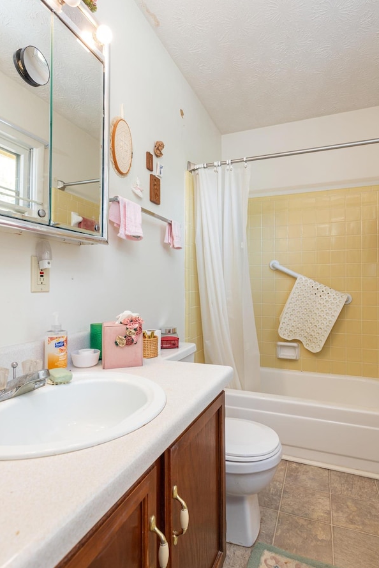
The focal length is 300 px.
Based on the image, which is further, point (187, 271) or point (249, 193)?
point (249, 193)

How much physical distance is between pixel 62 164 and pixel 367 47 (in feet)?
6.46

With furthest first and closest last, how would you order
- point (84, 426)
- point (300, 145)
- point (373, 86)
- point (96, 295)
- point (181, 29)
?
point (300, 145), point (373, 86), point (181, 29), point (96, 295), point (84, 426)

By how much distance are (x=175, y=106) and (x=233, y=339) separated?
163 centimetres

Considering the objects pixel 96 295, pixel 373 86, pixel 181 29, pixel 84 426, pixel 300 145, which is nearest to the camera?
pixel 84 426

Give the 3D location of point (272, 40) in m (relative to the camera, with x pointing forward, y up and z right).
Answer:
(1.82, 1.44, 0.49)

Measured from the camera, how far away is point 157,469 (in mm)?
639

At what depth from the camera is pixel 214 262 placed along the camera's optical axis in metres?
2.18

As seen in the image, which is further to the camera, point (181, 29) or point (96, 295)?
point (181, 29)

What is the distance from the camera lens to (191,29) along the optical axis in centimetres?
176

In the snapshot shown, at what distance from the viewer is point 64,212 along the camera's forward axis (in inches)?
41.5

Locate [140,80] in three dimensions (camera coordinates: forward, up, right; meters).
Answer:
(1.66, 1.09, -0.26)

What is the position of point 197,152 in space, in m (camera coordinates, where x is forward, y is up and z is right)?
(2.41, 1.04, 0.06)

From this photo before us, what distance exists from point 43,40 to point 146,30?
0.97 meters

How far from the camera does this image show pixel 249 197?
2925mm

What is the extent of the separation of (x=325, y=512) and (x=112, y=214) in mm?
1736

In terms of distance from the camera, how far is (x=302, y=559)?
47.0 inches

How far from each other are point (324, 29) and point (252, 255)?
1.67m

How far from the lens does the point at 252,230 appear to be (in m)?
2.92

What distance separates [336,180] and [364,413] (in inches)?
73.3

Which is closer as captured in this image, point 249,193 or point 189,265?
point 189,265

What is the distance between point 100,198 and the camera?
4.04 ft

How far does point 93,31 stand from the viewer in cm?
120
